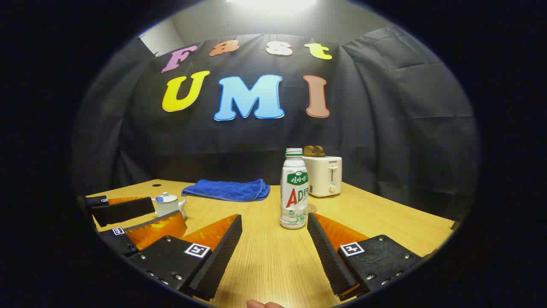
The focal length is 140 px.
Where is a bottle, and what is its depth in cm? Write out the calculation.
Position in the image: (293, 216)
Edges: (280, 188), (308, 188)
Apparent span = 308 − 280 = 28 px
Actual span ≈ 5.7 cm
Depth = focal length × actual span ÷ apparent span = 140 × 5.7 ÷ 28 = 28.5 cm
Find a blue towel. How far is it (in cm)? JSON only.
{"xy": [249, 191], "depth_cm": 49.2}
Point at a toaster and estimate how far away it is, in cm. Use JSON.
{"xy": [323, 167], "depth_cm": 45.2}
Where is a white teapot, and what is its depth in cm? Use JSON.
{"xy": [168, 204], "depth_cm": 23.1}
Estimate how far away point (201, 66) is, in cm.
60.4
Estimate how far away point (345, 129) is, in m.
0.720
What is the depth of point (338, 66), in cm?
69.8
